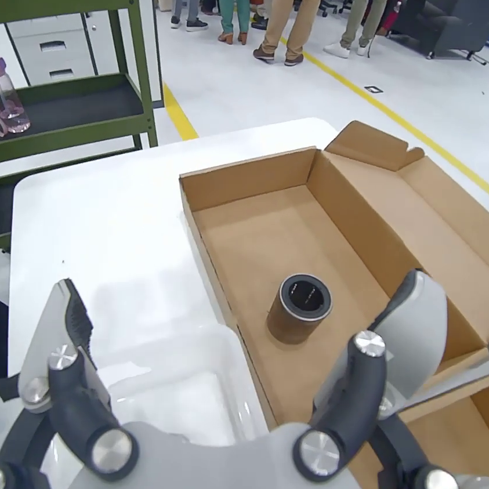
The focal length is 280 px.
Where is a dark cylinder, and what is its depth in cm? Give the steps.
Location: (308, 303)
Opposite edges: (278, 291), (317, 326)
Size in pixels = sqrt((317 - 278)^2 + (326 - 291)^2) = 52 px
Physical size ≈ 4.7 cm
Depth = focal length * physical size / size in pixels = 280 * 4.7 / 52 = 25.3 cm
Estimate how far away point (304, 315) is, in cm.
24.7
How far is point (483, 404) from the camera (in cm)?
25.7
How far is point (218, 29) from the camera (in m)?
2.90
